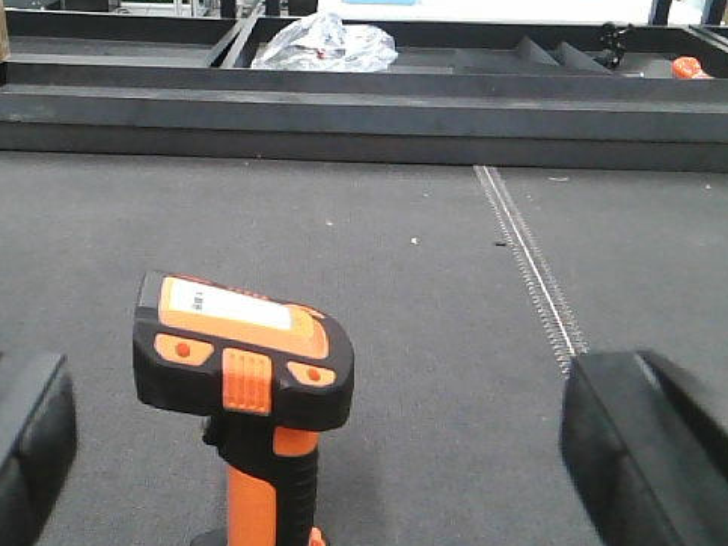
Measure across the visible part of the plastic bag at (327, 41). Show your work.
Actual size ~ 27.8 cm
Endpoints: (272, 40), (394, 44)
Size in the image = sqrt((394 - 272)**2 + (44 - 40)**2) = 122 px
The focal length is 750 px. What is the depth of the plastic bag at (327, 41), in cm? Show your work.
Depth = focal length * actual size / size in the image = 750 * 27.8 / 122 = 170.9 cm
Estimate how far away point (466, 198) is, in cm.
86.0
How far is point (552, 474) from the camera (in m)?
0.48
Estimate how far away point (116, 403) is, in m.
0.54
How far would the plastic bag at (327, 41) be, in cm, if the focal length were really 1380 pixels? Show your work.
Depth = focal length * actual size / size in the image = 1380 * 27.8 / 122 = 314.5 cm
